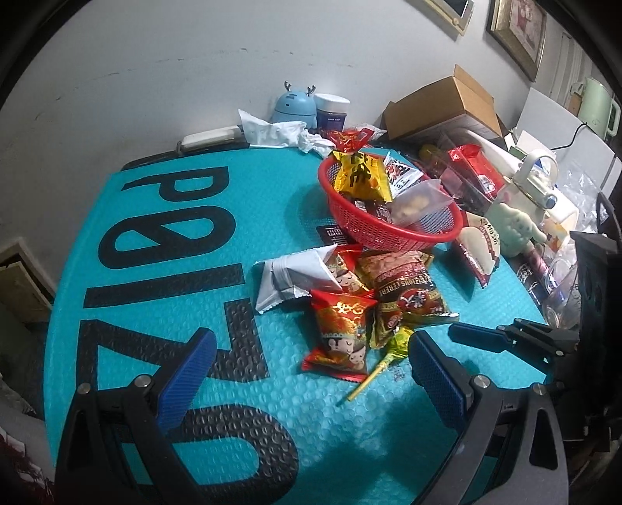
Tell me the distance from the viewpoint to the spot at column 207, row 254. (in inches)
Around 8.7 in.
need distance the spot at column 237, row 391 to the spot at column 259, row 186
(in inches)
approx 10.0 in
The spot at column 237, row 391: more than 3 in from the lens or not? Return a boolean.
true
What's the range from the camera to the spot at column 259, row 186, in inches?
It's roughly 12.2 in from the lens.
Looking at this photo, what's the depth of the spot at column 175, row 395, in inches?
About 2.6 in from the camera.
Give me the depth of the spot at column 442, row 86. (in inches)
About 13.1 in from the camera.
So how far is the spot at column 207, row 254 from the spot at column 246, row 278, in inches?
Around 2.0 in.
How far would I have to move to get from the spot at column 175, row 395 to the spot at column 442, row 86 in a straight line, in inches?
Approximately 23.1 in.
